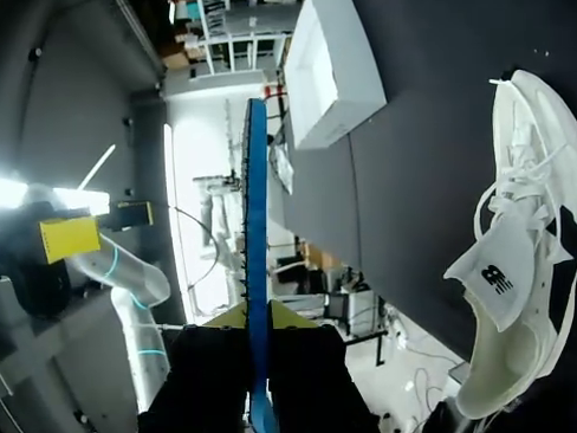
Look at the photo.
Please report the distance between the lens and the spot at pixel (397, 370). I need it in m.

1.63 m

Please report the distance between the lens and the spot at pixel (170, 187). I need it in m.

4.45 m

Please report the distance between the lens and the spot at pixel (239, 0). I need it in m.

2.60 m

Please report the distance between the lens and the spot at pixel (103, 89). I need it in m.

2.89 m

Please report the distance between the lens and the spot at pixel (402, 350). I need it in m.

1.59 m

